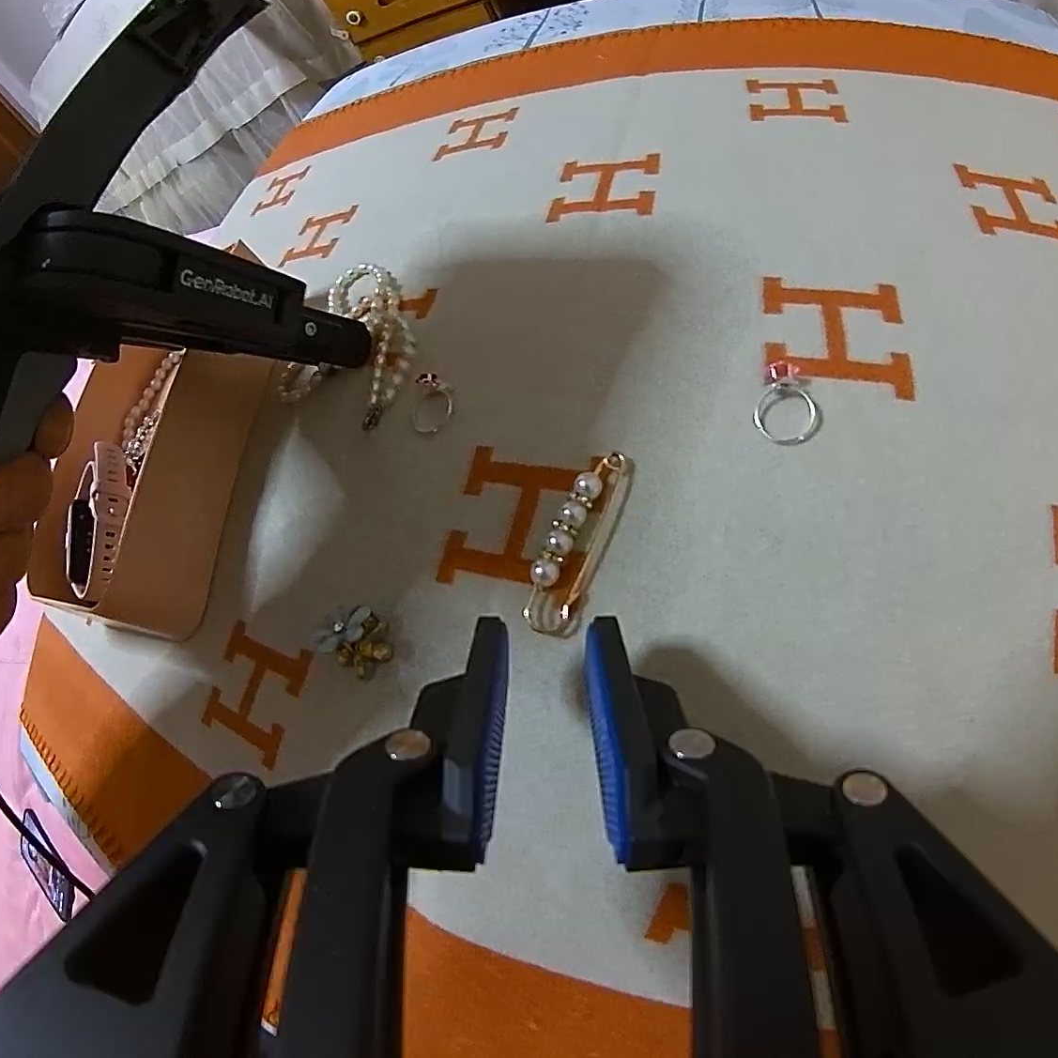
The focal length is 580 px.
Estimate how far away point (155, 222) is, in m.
1.394
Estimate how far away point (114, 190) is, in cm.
130.0
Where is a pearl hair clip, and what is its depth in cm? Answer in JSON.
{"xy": [602, 487], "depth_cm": 16.0}
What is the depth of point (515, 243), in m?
0.221
